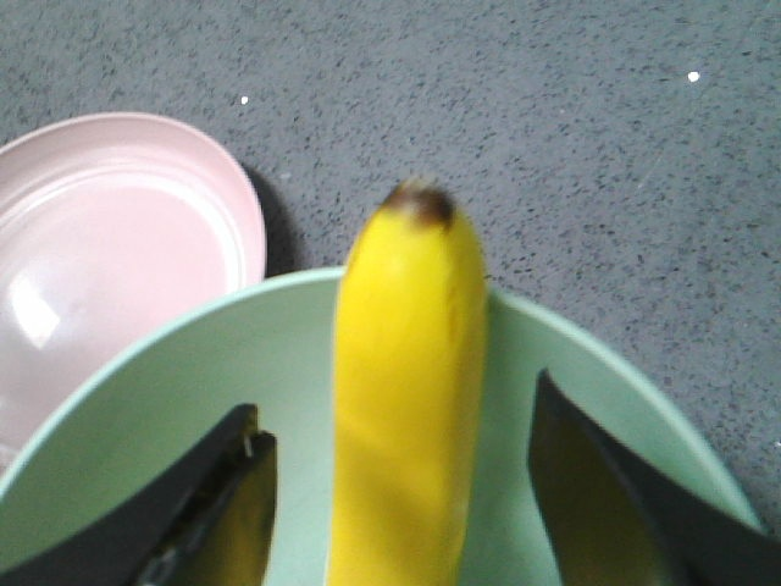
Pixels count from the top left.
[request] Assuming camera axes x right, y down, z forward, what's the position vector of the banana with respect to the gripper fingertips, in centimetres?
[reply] (0.2, -1.1, 2.2)
